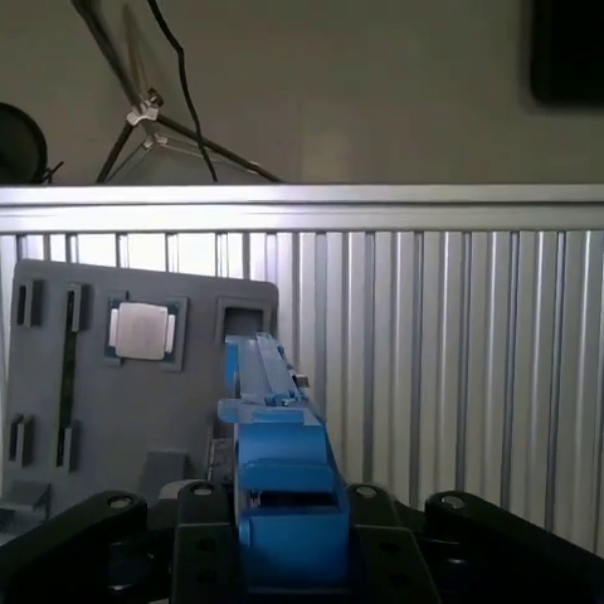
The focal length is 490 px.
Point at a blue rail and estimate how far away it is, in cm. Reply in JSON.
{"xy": [293, 521], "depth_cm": 9.0}
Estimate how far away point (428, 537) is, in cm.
10.1
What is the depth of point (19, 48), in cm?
117.5
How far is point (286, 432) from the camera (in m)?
0.106
